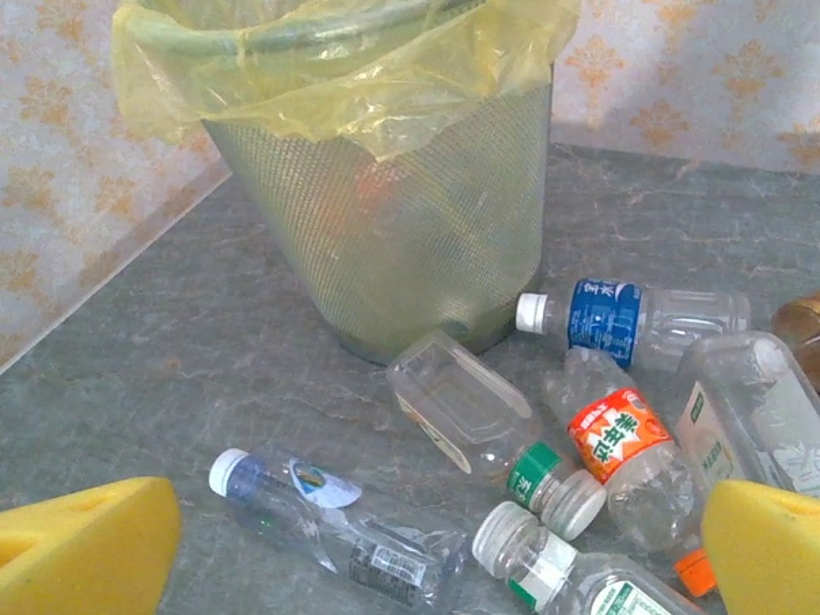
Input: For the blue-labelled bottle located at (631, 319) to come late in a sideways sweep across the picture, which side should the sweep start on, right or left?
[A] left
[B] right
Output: A
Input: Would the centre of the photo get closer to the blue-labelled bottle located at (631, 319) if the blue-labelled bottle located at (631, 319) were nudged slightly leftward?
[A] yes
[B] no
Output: A
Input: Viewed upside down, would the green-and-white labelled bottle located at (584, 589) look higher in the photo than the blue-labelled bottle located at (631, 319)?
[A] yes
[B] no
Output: A
